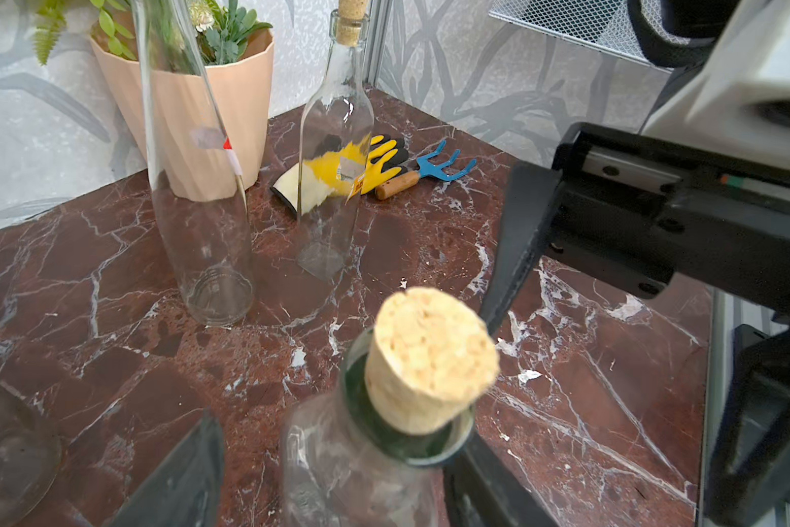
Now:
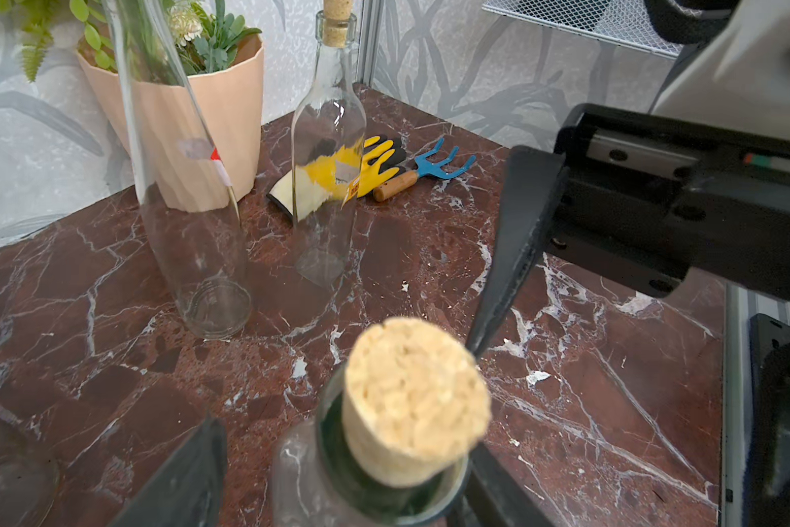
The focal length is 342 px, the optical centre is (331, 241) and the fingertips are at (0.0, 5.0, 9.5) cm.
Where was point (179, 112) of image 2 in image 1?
[192, 101]
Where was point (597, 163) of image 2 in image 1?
[592, 176]
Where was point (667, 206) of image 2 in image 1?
[653, 219]
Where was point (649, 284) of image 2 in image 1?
[638, 287]
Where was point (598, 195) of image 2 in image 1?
[592, 206]
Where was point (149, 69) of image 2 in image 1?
[168, 57]
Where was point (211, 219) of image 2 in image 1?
[216, 209]
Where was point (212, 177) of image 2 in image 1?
[220, 167]
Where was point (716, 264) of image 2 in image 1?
[696, 271]
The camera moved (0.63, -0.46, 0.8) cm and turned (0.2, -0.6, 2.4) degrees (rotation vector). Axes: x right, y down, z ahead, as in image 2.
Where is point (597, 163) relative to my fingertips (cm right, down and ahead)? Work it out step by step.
Match in image 1: (592, 176)
Lens distortion: small
Corrected for the turn = (592, 176) rotated by (-0.2, 0.6, -2.4) degrees = (595, 166)
Shift in y = 166 − 163 = 3 px, too small to triangulate
Depth ≈ 14.0 cm
Right of the camera ≈ 10.9 cm
Down from the camera ≈ -3.0 cm
From the fingertips = (right, down, depth) − fingertips = (10.9, -3.0, 14.0) − (0.0, 5.0, 9.5) = (10.9, -8.0, 4.5) cm
Between the fingers? no
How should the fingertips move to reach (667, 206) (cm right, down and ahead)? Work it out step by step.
Match in image 1: (653, 219)
Lens distortion: small
Corrected for the turn = (653, 219) rotated by (-0.2, 0.6, -2.4) degrees = (659, 206)
Shift in x = 659 − 667 = -8 px, too small to triangulate
Depth ≈ 12.7 cm
Right of the camera ≈ 12.6 cm
Down from the camera ≈ -1.2 cm
From the fingertips = (right, down, depth) − fingertips = (12.6, -1.2, 12.7) − (0.0, 5.0, 9.5) = (12.6, -6.2, 3.2) cm
Between the fingers? no
